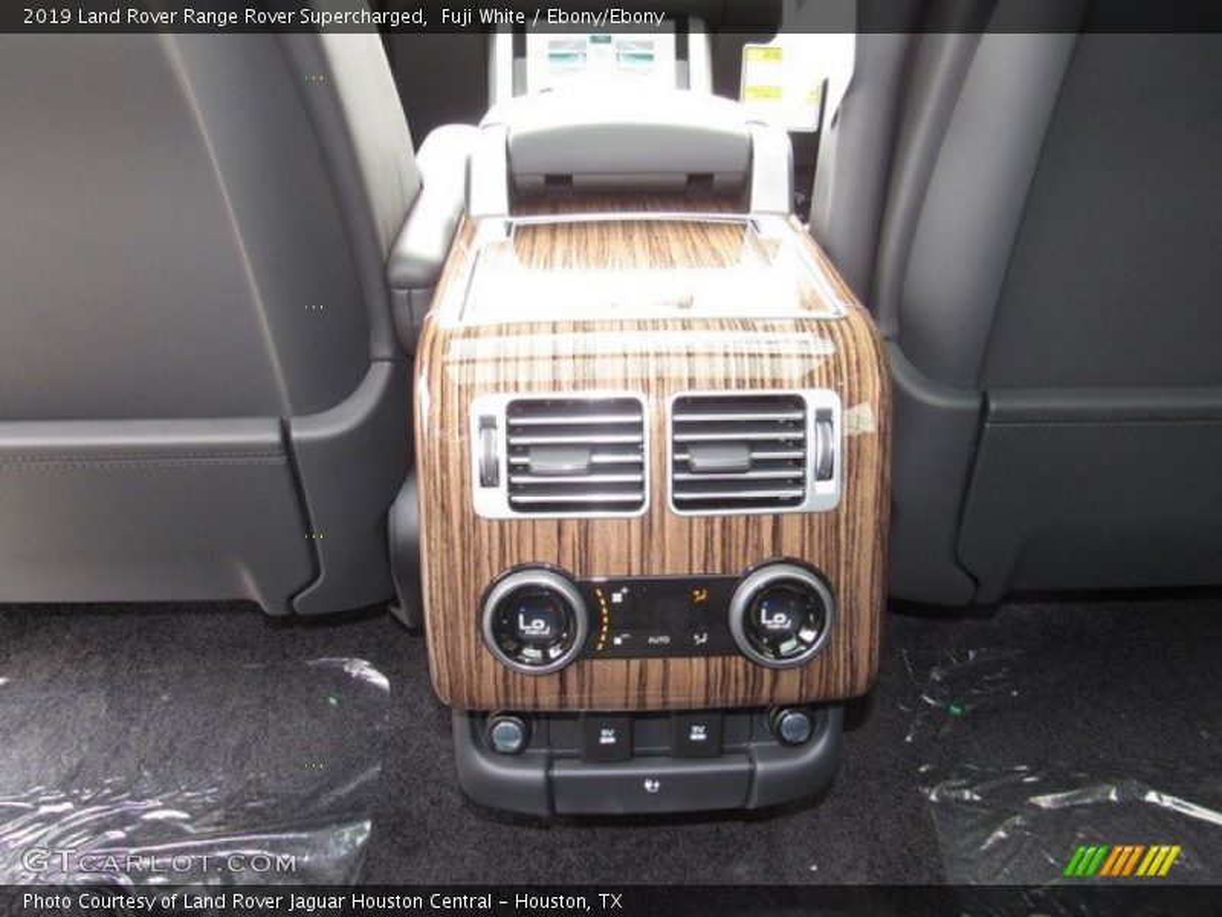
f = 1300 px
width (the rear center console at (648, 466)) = 26.0 centimetres.
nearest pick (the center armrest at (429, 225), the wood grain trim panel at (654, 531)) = The wood grain trim panel.
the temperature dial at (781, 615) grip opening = 5.8 centimetres.
